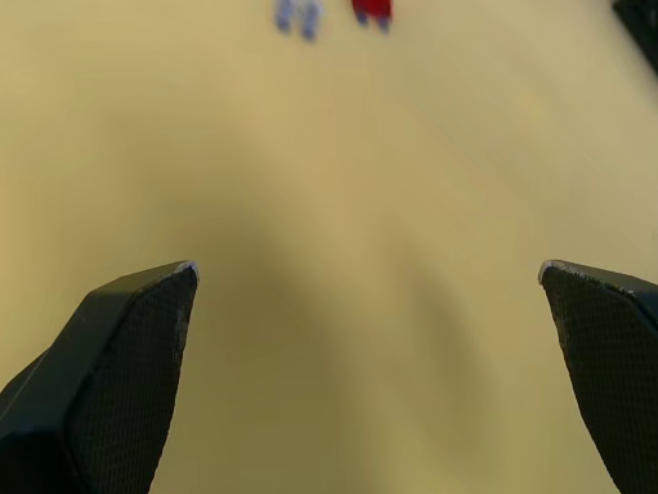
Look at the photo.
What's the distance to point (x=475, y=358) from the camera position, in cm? 15.0 cm.
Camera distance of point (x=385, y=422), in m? Around 0.133 m.
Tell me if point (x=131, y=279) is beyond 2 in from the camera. yes
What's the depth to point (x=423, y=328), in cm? I'd estimate 15.0 cm.
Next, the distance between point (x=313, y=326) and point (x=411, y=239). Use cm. Around 4.7 cm.
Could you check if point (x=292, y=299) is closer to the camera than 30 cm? yes
